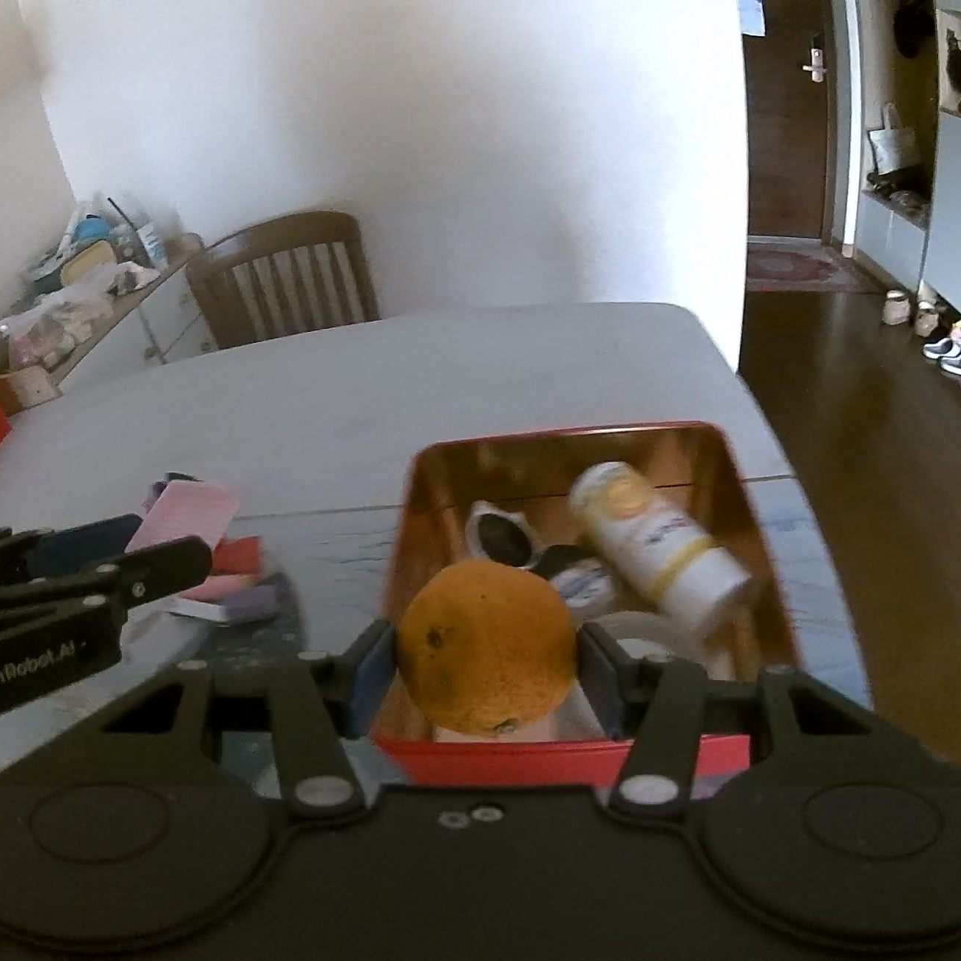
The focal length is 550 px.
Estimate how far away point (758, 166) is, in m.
2.072
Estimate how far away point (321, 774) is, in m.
0.060
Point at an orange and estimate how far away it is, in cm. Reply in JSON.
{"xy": [490, 647], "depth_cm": 11.8}
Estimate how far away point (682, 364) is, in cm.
44.2
